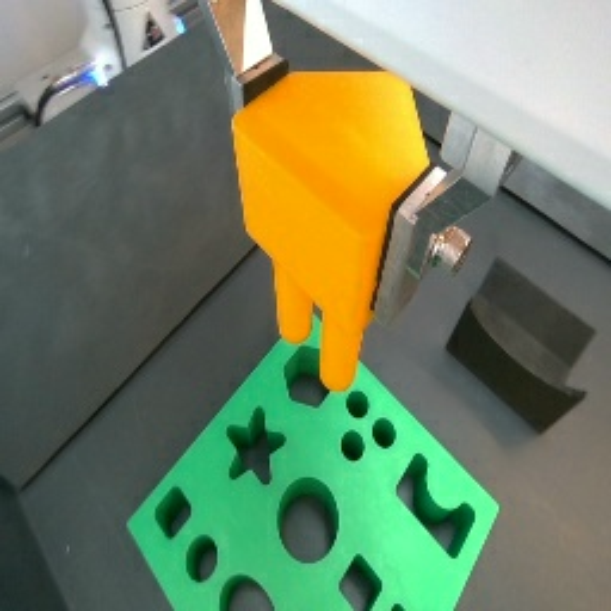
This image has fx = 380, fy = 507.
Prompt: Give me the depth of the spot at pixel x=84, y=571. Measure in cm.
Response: 34.5 cm

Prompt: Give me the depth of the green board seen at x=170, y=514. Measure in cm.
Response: 34.5 cm

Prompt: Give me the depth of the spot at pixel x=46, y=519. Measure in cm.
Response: 36.5 cm

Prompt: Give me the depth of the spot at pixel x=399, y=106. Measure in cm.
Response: 14.2 cm

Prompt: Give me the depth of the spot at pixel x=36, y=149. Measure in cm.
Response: 60.1 cm

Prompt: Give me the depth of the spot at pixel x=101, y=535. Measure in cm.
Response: 35.8 cm

